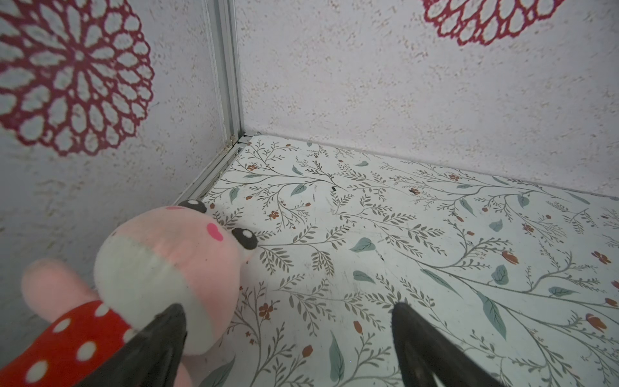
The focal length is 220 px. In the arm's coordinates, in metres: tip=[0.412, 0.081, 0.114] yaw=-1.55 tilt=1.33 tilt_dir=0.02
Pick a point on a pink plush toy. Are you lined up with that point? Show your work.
Pink plush toy: pixel (161, 262)
Spot straight below the gripper: (286, 380)
Error right in the picture ≈ -0.083 m
Error up in the picture ≈ 0.042 m
Picture right, in the arm's axes = (cos(yaw), sin(yaw)) = (cos(-1.55), sin(-1.55)) = (0.021, -1.000)
Picture up, in the arm's axes = (-sin(yaw), cos(yaw)) = (1.000, 0.021)
Move = error right * picture right + error up * picture up = -0.083 * (0.021, -1.000) + 0.042 * (1.000, 0.021) = (0.040, 0.084) m
Target = tip + move = (0.412, 0.081) + (0.040, 0.084) = (0.452, 0.165) m
Length of the move = sqrt(0.040^2 + 0.084^2) = 0.093 m
Lined up (within 0.02 m)? 0.093 >= 0.02, so no
